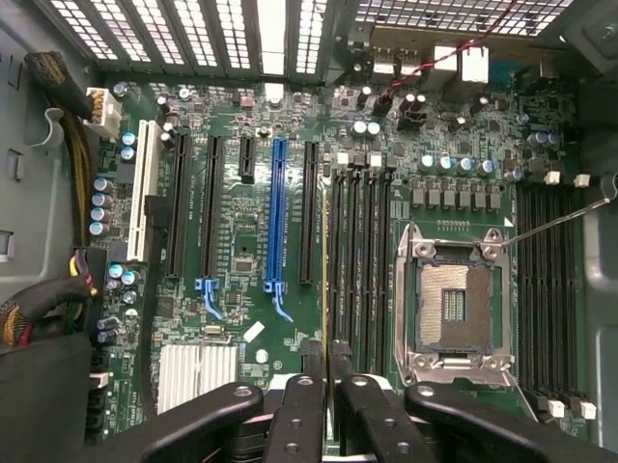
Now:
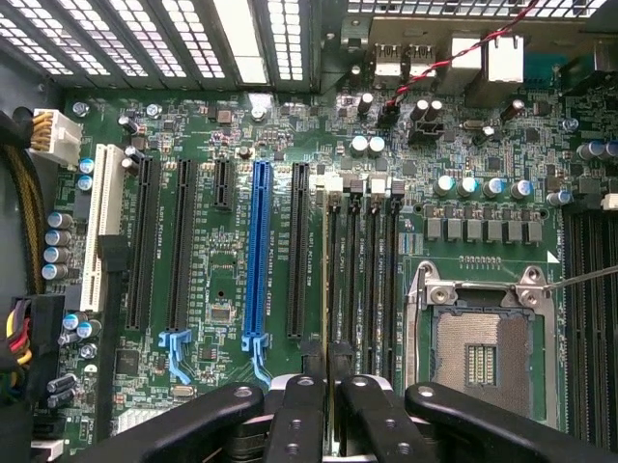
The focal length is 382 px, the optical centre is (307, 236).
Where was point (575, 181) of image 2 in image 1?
[526, 163]
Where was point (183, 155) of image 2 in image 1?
[212, 133]
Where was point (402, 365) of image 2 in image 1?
[392, 306]
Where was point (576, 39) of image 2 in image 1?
[527, 51]
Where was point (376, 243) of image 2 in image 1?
[372, 208]
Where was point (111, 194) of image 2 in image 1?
[152, 162]
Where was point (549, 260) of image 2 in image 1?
[506, 225]
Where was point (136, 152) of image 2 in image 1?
[172, 128]
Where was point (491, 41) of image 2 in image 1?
[465, 50]
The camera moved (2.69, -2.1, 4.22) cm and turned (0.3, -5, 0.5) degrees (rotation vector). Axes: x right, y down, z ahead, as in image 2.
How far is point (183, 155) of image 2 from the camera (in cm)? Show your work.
Same point in image 1: (212, 133)
Lens distortion: small
Without the rotation = (212, 133) rotated by (-0.3, 5, -0.5) degrees = (246, 138)
Disparity in x = 246 - 183 = 63 px
Pixels from centre = 246 - 307 = -61 px
Depth = (focal length * move right - pixels from centre * move ahead) / disparity = (382 * 2.69 - (-61) * 4.22) / 63 = (1027.58 - (-257.42)) / 63 = 1285 / 63 = 20.4 cm
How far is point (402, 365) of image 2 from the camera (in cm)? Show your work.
Same point in image 1: (392, 306)
Lens distortion: small
Without the rotation = (392, 306) rotated by (-0.3, 5, -0.5) degrees = (429, 309)
Disparity in y = 309 - 365 = -56 px
Pixels from centre = 309 - 236 = 73 px
Depth = (focal length * move down - pixels from centre * move ahead) / disparity = (382 * (-2.1) - 73 * 4.22) / (-56) = (-802.2 - 308.06) / (-56) = -1110.26 / (-56) = 19.8 cm
